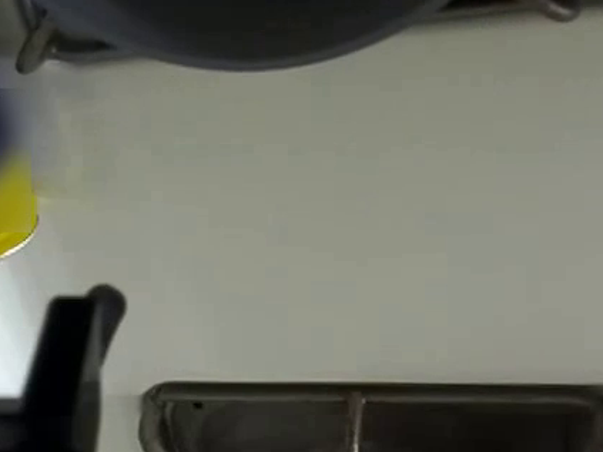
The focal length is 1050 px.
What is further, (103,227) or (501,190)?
(103,227)

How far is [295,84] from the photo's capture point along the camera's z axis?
0.413 m

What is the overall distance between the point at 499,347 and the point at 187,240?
14.2 centimetres

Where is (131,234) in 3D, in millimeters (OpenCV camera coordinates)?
(-77, 4, 466)

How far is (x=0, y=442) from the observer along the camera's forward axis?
111 millimetres

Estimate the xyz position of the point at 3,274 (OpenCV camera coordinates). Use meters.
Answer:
(-0.144, 0.023, 0.492)

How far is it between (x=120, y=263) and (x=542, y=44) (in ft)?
0.682

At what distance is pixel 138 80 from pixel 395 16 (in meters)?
0.185

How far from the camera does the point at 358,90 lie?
0.409 meters

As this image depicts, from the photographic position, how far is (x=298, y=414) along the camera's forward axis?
0.498 meters

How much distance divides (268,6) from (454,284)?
190 millimetres

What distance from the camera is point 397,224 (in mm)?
437

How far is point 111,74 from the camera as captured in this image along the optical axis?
42.6 centimetres

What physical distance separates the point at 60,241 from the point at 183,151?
3.24 inches

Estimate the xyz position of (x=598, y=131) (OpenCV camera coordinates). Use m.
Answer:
(0.108, -0.035, 0.400)

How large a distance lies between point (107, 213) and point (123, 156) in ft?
0.105

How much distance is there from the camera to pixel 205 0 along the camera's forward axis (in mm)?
295

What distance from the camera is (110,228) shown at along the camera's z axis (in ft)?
1.533

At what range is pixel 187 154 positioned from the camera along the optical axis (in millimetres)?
439
